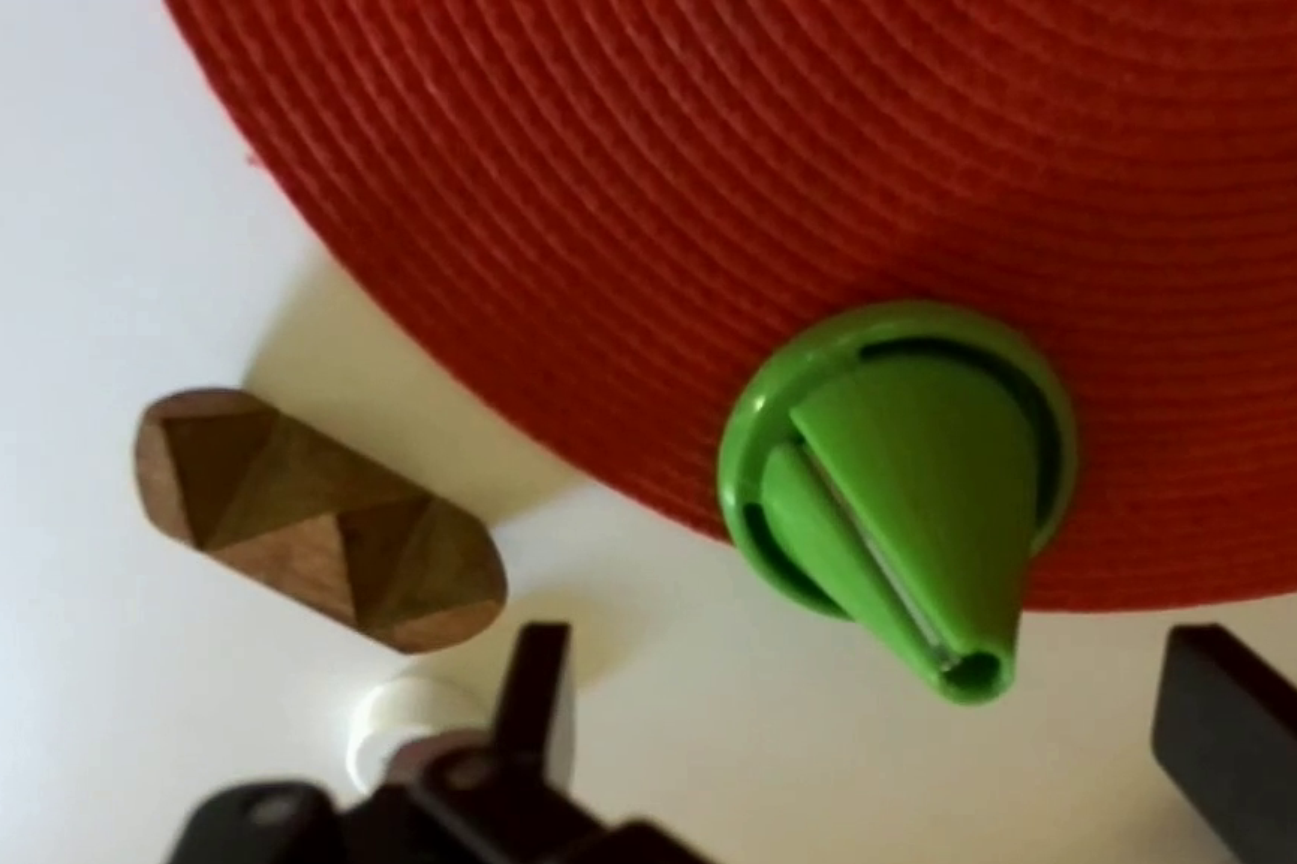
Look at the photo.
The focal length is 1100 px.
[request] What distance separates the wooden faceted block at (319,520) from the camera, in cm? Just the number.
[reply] 20.8
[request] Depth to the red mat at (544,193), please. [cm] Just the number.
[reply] 19.8
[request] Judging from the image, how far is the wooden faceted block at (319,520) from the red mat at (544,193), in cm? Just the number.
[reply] 7.4
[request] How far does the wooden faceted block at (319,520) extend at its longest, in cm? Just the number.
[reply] 7.4
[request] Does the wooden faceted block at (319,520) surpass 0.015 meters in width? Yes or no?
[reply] Yes.
